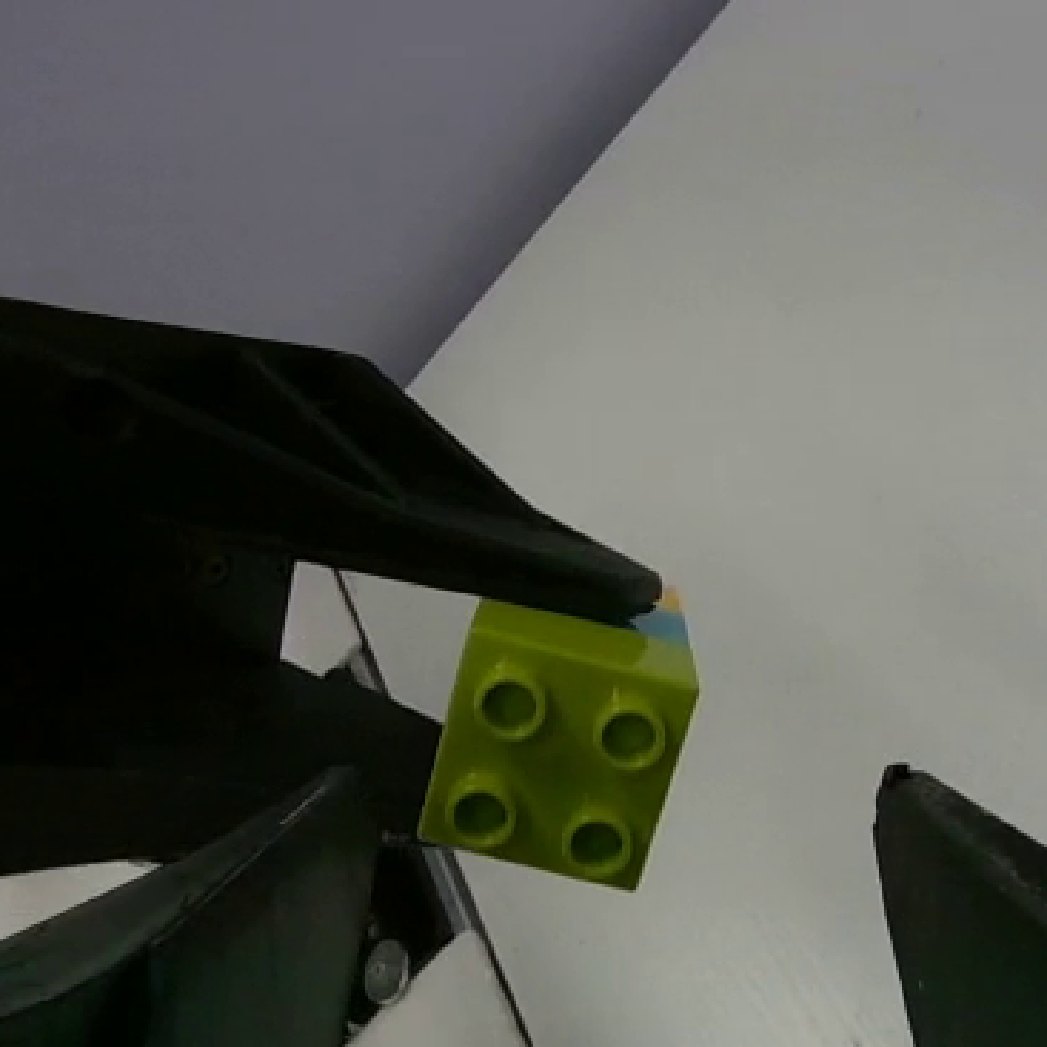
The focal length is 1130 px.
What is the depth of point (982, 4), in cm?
51.6
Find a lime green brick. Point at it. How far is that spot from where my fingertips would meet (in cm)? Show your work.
Where the fingertips would meet: at (621, 792), depth ≈ 14.9 cm
Lime green brick: at (569, 711), depth ≈ 13.9 cm
Forward = object depth − fingertip depth = 13.9 − 14.9 = -1.0 cm
Right of the fingertips ≈ -0.6 cm
Down from the fingertips ≈ -1.1 cm
Straight-line distance = √(forward² + right² + down²) = √((-1.0)² + (-0.6)² + (-1.1)²) = 1.6 cm
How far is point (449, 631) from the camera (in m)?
0.596
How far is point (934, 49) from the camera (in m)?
0.525
